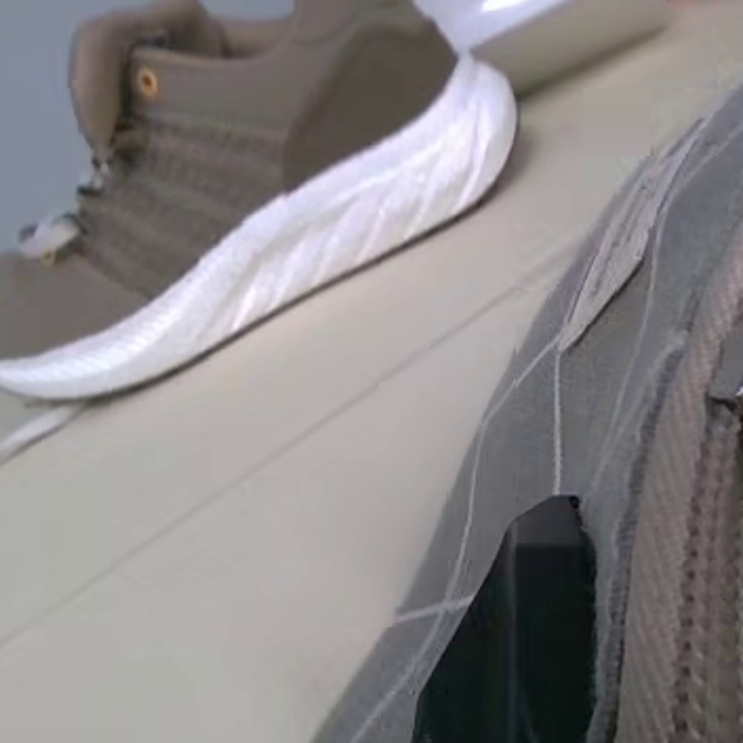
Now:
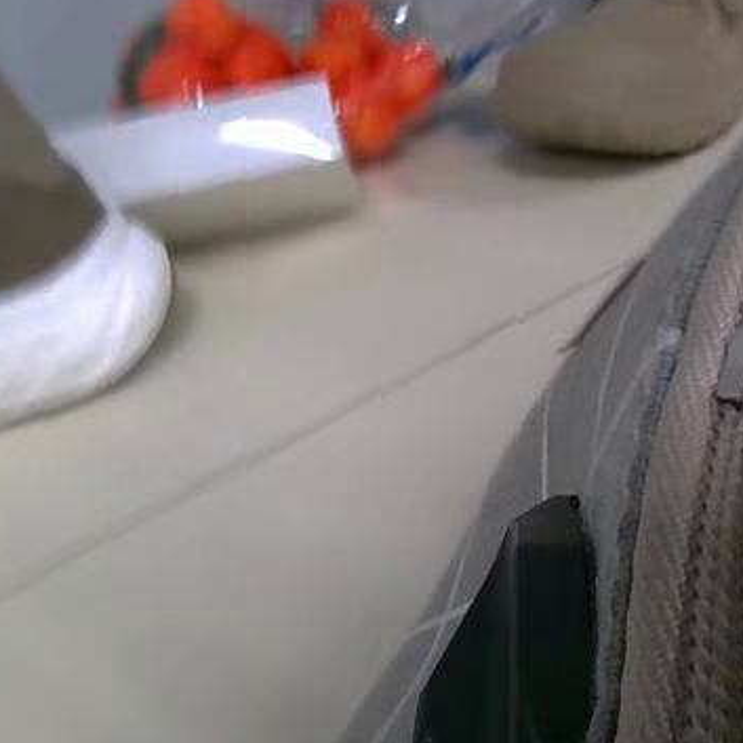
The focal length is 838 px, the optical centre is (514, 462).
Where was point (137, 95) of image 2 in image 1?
out of view
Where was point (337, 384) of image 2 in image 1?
hidden
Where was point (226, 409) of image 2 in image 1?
[581, 196]
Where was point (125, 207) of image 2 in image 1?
[471, 46]
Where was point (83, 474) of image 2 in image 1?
[471, 265]
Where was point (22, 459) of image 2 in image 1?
[420, 267]
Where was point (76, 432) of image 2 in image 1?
[458, 240]
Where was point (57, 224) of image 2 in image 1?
[423, 63]
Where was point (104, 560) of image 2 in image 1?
[504, 312]
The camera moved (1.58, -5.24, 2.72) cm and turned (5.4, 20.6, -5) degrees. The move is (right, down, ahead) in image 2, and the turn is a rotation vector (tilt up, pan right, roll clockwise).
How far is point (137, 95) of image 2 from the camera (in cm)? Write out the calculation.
Match in image 1: out of view, so can't triangulate
Depth by eye ≈ 40.7 cm
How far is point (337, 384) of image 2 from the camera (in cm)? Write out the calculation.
Match in image 1: hidden, so can't triangulate
Depth by eye ≈ 27.2 cm
